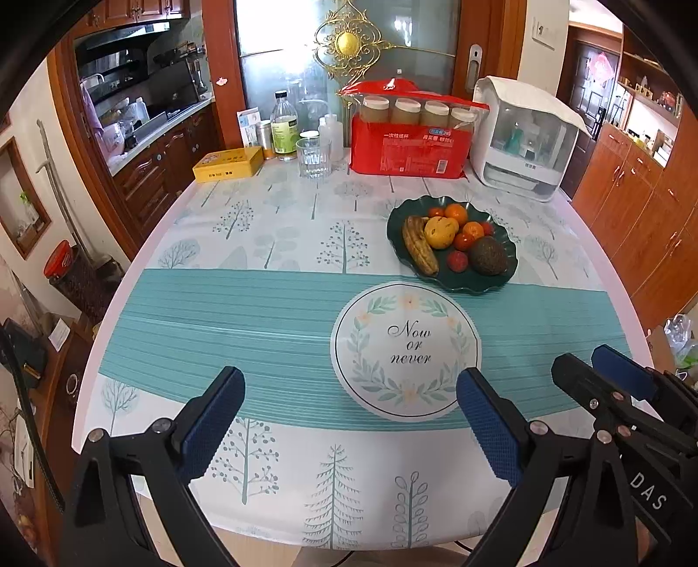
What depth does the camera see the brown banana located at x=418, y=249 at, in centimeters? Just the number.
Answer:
38.9
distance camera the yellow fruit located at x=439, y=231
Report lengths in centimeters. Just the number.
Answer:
39.8
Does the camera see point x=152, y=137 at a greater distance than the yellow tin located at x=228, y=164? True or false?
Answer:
True
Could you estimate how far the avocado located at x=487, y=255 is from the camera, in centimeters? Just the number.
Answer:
36.8
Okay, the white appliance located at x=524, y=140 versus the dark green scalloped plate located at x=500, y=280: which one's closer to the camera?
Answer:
dark green scalloped plate
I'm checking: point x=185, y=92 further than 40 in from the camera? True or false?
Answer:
True
